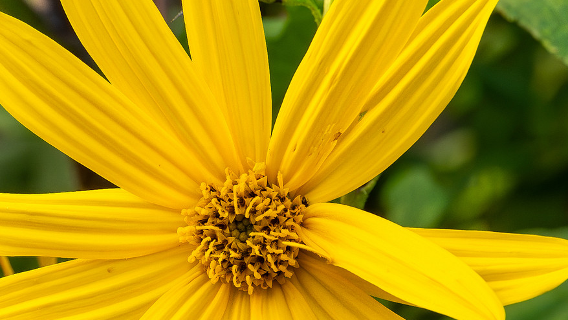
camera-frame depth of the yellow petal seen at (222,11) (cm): 15
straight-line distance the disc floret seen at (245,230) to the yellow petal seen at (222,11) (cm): 3
